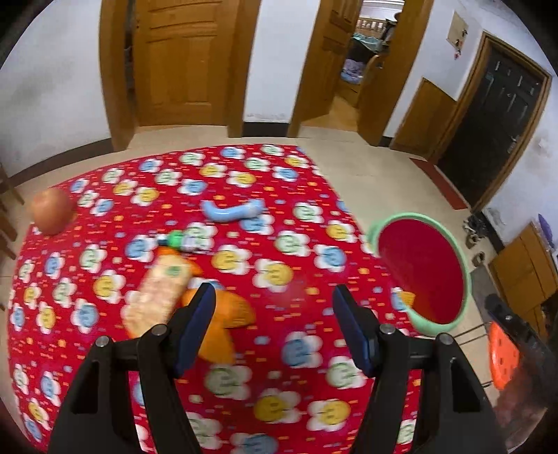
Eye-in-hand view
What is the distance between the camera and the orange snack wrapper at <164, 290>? 0.17 m
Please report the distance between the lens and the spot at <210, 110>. 1.40 m
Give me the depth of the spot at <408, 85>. 1.29 m
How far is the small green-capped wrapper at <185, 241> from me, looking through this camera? 0.21 m
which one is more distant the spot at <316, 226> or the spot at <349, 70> the spot at <349, 70>
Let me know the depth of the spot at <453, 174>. 1.84 m
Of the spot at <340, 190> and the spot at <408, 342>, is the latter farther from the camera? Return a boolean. false
